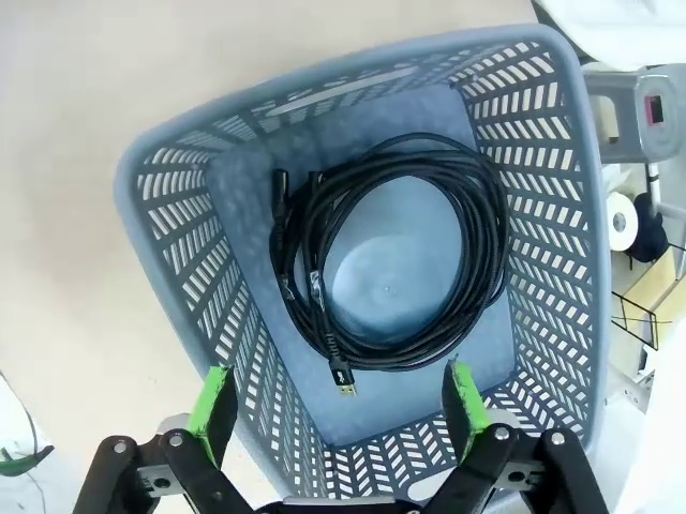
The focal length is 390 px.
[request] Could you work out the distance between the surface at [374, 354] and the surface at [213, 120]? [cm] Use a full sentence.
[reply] The distance separating the surface at [374, 354] and the surface at [213, 120] is roughly 22.5 cm.
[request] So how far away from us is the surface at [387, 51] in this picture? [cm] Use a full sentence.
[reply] The surface at [387, 51] lies at roughly 13.9 cm from the camera.
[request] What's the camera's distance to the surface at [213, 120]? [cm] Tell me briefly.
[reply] The scene depth at the surface at [213, 120] is 14.2 cm.
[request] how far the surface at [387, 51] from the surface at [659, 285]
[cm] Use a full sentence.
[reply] The vector from the surface at [387, 51] to the surface at [659, 285] has a length of 169.1 cm.
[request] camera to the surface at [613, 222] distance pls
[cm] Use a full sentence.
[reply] From the lens, the surface at [613, 222] is about 121.1 cm away.
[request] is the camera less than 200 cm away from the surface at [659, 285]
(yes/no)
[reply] Yes.
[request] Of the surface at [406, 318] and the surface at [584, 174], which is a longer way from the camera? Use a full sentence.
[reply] Of the surface at [406, 318] and the surface at [584, 174], the camera is farther from the surface at [406, 318].
